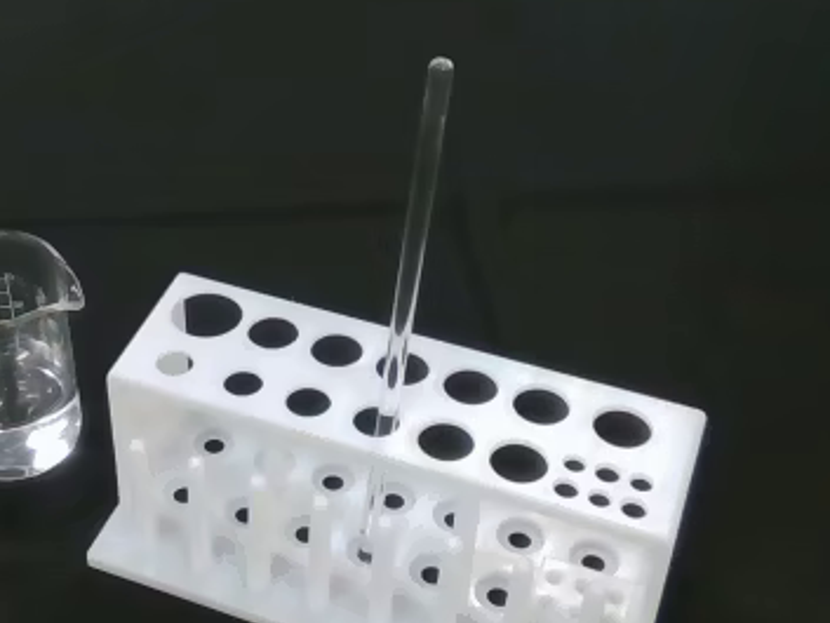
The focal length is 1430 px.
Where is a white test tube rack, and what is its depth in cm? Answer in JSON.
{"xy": [405, 513], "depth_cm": 56.3}
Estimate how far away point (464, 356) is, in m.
0.59
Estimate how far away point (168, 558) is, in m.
0.62
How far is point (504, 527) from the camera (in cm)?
54.8
